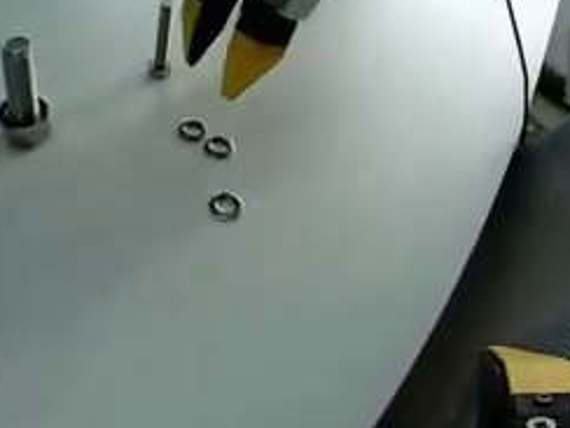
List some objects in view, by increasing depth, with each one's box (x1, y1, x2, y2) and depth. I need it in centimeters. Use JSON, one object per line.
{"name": "large metal bolt", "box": [2, 35, 37, 126], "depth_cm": 25.8}
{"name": "metal ring", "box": [208, 192, 243, 222], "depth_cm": 28.3}

